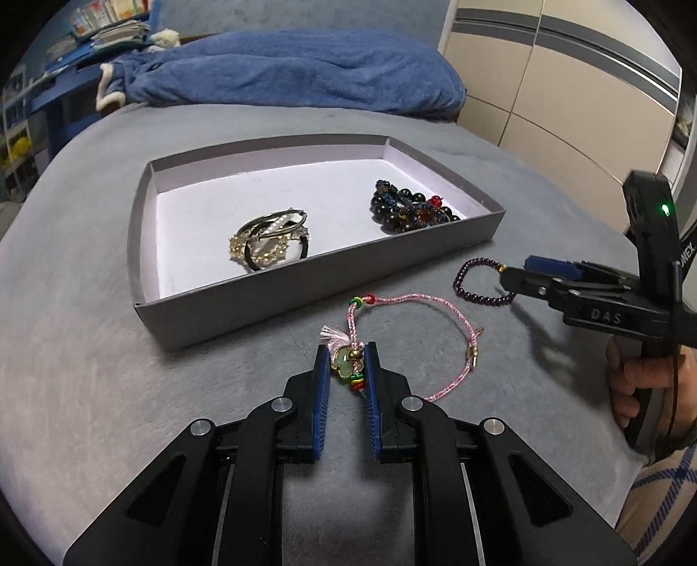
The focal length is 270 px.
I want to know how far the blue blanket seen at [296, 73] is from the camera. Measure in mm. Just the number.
667
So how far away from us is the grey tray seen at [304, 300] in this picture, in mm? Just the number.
137
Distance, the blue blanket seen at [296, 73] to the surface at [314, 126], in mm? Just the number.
473
